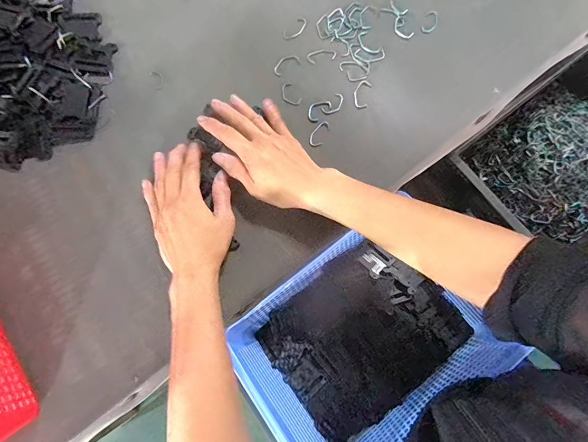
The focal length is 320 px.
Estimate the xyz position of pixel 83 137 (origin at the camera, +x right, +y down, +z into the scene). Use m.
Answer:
(-0.254, -0.101, 0.398)

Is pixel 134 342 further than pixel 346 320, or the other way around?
pixel 346 320

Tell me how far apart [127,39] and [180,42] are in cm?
6.8

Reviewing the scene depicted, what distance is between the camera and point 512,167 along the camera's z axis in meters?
0.503

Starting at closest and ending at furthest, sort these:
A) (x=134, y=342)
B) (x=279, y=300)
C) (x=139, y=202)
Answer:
(x=134, y=342), (x=139, y=202), (x=279, y=300)

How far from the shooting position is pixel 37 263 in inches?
14.23

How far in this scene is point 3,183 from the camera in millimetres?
383

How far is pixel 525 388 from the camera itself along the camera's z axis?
0.727 feet

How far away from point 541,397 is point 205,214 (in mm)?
305

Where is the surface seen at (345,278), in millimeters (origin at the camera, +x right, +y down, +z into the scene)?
(72, 80, 453)

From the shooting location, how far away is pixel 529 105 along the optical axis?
1.714 ft

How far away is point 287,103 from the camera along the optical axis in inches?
15.81

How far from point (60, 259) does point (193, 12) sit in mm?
355

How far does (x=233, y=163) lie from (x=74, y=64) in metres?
0.256

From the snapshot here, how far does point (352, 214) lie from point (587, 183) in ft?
1.419

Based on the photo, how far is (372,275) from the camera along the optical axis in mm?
451

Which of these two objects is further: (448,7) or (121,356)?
(448,7)

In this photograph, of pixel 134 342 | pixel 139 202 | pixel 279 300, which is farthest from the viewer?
pixel 279 300

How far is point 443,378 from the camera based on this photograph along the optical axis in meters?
0.408

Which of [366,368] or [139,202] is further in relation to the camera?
[366,368]

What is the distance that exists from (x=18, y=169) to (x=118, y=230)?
14.4cm

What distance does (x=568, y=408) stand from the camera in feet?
0.622

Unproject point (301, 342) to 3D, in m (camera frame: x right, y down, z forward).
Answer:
(0.010, 0.165, 0.440)
